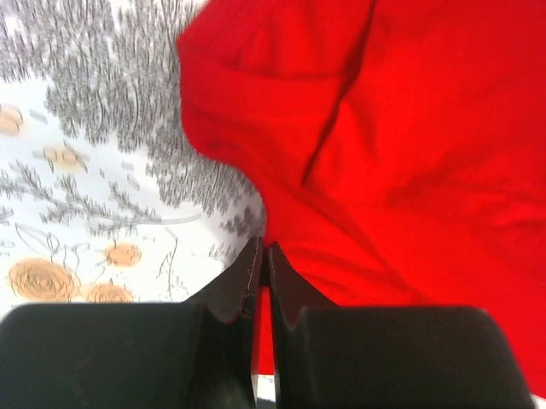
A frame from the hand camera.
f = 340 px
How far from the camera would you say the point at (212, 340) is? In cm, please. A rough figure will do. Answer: Estimated at 4 centimetres.
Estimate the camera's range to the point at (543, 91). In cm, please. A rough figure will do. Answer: 18 centimetres or so.
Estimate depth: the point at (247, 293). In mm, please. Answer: It's roughly 87 millimetres from the lens.
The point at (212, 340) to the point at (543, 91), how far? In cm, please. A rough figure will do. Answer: That's roughly 23 centimetres.
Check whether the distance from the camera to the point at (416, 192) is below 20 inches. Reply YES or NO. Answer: YES
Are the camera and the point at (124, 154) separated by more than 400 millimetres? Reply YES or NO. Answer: NO
